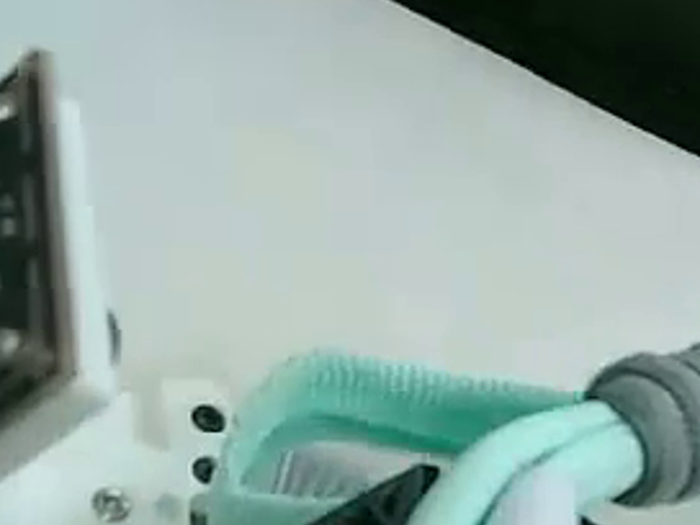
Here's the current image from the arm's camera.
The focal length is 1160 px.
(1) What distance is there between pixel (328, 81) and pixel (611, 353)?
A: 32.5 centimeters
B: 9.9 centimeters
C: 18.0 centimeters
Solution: C
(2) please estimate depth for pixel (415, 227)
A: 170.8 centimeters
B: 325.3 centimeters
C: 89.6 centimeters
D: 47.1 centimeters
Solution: D
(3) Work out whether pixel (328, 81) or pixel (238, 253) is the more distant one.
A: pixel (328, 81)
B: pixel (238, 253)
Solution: A
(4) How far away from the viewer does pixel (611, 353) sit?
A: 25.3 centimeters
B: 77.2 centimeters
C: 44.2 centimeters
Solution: C
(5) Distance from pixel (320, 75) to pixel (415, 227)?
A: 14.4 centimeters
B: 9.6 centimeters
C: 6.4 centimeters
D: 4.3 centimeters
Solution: B
